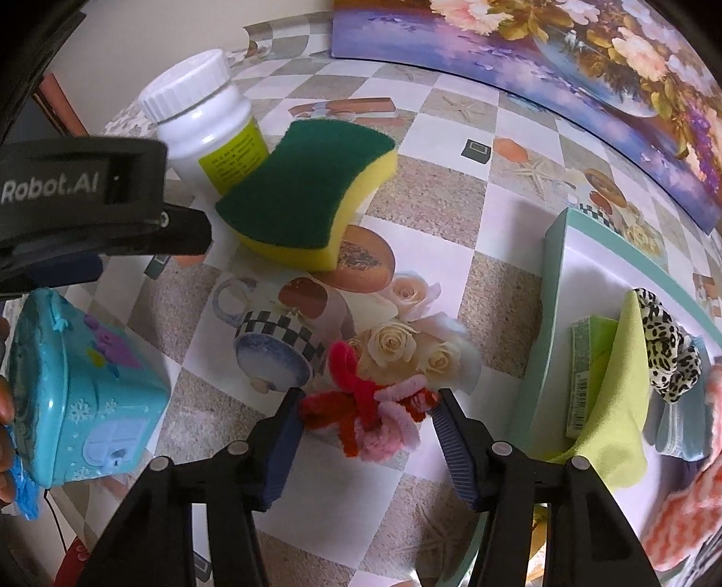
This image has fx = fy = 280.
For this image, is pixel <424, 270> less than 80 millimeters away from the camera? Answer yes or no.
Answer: No
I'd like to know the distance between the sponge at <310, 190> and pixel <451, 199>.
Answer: Around 86 millimeters
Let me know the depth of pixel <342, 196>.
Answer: Around 135 millimeters
